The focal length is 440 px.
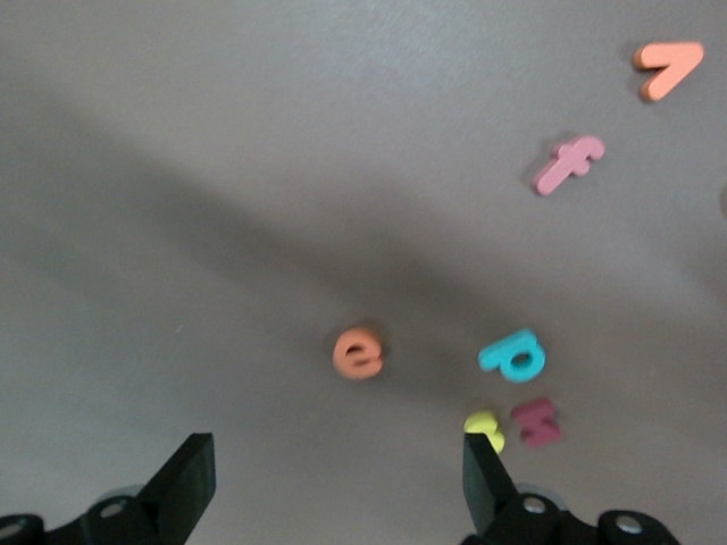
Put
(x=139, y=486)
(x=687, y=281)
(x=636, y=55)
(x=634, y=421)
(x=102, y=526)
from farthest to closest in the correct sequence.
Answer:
(x=139, y=486) → (x=634, y=421) → (x=687, y=281) → (x=636, y=55) → (x=102, y=526)

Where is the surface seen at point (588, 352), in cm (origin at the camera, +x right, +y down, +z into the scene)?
(12.0, 4.0, 23.6)

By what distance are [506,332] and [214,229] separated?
16.0cm

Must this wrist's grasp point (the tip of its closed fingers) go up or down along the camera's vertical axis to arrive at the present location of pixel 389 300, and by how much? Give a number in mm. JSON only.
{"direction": "up", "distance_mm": 50}

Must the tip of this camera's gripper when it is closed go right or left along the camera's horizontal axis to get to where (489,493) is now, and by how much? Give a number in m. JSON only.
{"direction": "right", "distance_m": 0.043}

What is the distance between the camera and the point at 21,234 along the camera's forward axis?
224mm

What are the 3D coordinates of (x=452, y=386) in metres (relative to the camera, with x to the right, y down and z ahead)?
(0.048, 0.061, 0.245)

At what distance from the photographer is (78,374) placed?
25.1 cm

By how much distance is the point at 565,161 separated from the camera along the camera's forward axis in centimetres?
19.7

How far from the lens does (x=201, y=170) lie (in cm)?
21.0

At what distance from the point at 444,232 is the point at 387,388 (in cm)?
9.4

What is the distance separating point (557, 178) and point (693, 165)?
2.58 inches

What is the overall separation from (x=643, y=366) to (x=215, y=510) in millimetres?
272

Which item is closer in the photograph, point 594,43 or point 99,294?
point 594,43

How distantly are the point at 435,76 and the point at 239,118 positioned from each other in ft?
0.299

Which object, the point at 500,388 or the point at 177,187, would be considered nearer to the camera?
the point at 177,187

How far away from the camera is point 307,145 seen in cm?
20.5

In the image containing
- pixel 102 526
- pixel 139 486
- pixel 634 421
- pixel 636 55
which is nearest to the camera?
pixel 102 526

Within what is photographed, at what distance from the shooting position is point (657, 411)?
24.7 cm

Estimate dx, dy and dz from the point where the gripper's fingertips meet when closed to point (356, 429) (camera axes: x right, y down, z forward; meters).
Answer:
(0.004, 0.027, 0.093)

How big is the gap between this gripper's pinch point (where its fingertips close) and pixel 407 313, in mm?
86

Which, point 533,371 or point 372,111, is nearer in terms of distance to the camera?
point 372,111

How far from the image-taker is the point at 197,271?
227 mm

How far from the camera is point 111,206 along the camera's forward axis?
0.714ft

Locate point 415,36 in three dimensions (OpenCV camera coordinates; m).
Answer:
(0.021, -0.104, 0.189)

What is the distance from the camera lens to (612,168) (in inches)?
8.04
